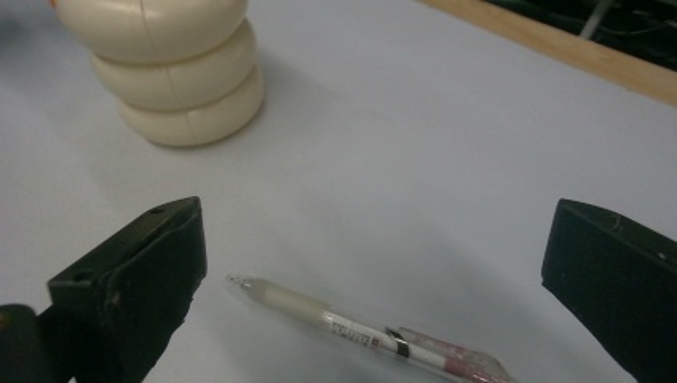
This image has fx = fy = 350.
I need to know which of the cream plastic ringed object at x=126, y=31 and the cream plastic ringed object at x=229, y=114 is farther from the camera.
the cream plastic ringed object at x=229, y=114
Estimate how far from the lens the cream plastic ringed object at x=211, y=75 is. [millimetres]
about 204 mm
